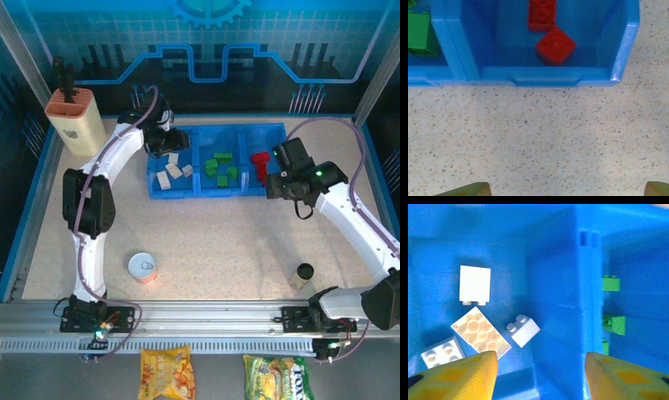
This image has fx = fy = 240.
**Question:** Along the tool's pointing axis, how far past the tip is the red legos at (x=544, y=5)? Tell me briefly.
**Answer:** 0.23 meters along the approach axis.

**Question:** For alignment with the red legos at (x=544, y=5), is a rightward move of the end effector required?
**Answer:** No.

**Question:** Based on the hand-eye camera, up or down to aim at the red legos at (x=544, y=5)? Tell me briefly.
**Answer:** Looks like up.

